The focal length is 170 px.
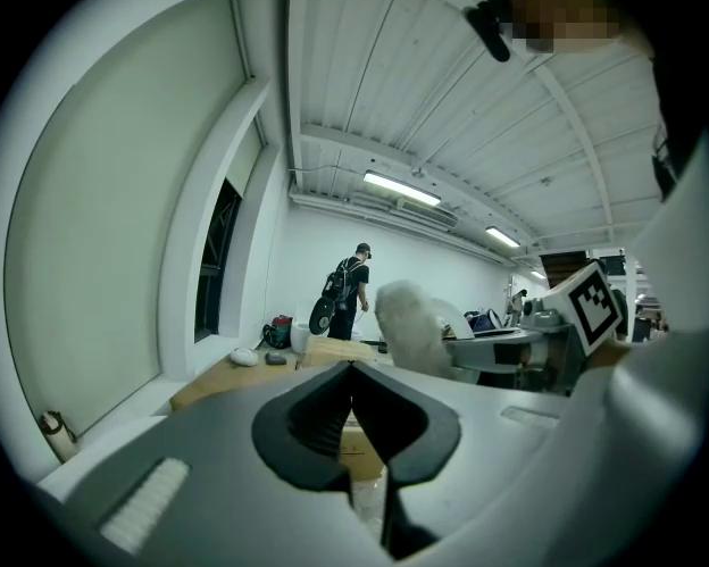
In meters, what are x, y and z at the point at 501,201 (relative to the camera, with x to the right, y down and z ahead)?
(2.453, -1.354, 2.163)

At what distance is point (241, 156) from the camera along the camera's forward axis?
1.168 metres

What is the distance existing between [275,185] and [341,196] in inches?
62.21

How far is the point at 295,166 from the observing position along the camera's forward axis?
2.079 m

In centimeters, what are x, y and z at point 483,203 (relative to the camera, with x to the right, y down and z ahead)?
(198.6, -121.8, 212.3)

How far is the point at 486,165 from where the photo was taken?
159.3 cm

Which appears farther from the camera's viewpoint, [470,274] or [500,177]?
[470,274]

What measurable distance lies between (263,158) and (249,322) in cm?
189.0

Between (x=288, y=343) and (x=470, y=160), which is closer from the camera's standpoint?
(x=470, y=160)

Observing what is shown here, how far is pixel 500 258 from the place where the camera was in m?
3.836

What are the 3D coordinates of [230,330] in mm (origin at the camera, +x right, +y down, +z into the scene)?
(-1266, 481, 1492)

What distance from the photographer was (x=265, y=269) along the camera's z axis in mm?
2199

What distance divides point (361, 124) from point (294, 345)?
3.117 m

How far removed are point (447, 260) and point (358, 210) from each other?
2583 mm

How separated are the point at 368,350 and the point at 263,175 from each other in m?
2.057

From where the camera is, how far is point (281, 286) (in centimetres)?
300.3

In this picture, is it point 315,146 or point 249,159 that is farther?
point 315,146

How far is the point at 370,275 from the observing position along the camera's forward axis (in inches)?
136.12

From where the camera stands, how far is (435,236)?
11.041 feet

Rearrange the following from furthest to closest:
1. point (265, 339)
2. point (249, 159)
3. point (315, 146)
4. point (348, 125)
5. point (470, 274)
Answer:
point (470, 274)
point (265, 339)
point (315, 146)
point (348, 125)
point (249, 159)

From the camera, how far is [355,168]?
2.270m

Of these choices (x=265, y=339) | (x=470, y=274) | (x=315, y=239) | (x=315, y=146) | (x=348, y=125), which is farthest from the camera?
(x=470, y=274)

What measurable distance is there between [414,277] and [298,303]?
2506 millimetres
